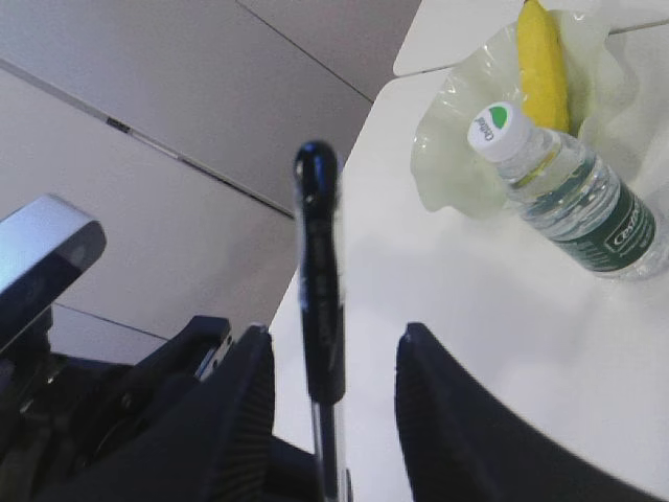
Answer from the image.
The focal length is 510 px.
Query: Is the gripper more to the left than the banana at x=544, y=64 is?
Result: Yep
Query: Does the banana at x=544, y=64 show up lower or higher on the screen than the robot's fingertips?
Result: Higher
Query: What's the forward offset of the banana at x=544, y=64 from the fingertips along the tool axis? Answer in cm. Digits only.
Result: 39.6
